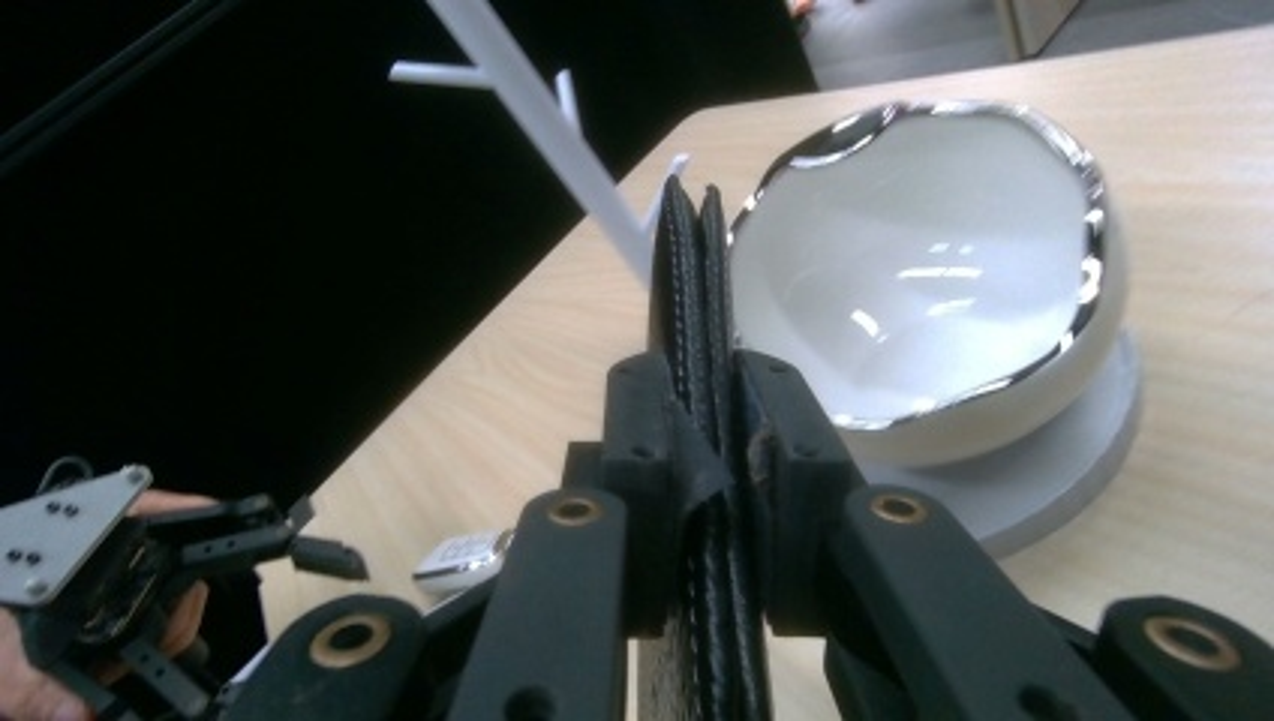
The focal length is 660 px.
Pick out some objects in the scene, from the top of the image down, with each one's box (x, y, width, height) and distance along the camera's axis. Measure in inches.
1. white round stand: [859, 330, 283, 226], 8.7 in
2. silver metal object: [0, 466, 150, 141], 10.5 in
3. silver metal object: [412, 529, 102, 66], 13.7 in

